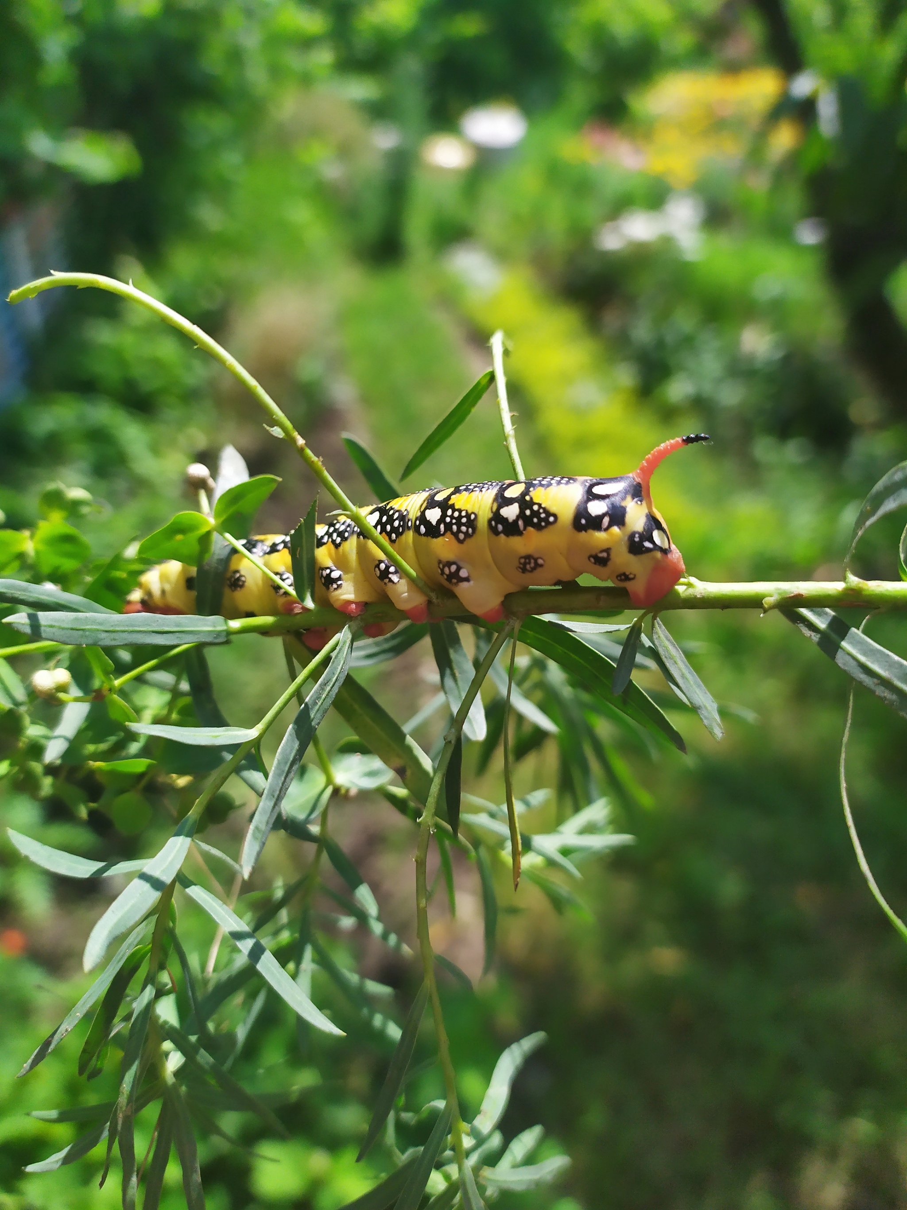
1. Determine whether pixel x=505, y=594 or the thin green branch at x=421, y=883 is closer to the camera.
thin green branch at x=421, y=883
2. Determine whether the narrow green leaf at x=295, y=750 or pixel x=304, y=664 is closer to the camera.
narrow green leaf at x=295, y=750
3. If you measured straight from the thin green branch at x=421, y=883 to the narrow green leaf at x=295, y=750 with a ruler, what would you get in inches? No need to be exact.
1
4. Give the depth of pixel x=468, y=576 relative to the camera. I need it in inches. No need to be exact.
6
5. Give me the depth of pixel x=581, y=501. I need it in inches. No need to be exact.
5
